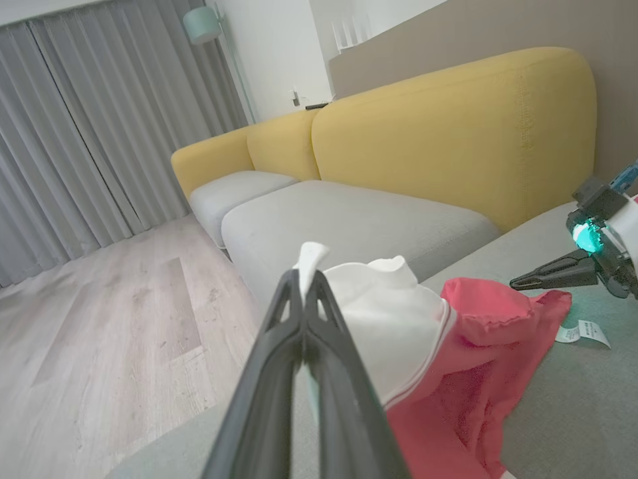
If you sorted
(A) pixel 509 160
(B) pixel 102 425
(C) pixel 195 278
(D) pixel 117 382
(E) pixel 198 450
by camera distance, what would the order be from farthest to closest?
(C) pixel 195 278 > (D) pixel 117 382 > (B) pixel 102 425 > (A) pixel 509 160 > (E) pixel 198 450

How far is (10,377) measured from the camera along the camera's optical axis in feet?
4.346

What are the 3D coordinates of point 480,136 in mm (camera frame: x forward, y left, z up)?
(840, -403, 259)

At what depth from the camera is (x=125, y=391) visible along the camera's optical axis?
1.057 m

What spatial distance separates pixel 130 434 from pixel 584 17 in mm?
1631

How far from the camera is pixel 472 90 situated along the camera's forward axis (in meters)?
0.834

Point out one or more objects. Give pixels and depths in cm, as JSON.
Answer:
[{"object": "yellow backrest", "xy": [455, 126], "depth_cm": 89.3}]

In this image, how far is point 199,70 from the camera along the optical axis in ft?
10.487

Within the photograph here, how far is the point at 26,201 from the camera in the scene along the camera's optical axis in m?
2.755

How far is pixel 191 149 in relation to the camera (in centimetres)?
264.8

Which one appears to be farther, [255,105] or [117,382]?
[255,105]

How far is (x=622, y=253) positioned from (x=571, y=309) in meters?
0.125

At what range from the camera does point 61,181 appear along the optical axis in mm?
2879

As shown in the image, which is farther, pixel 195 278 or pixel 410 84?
pixel 195 278

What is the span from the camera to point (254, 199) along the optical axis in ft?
5.194

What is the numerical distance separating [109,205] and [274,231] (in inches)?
110.83

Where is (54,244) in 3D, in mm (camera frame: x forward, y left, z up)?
(2933, 2547, -44)

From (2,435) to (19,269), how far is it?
2562 mm
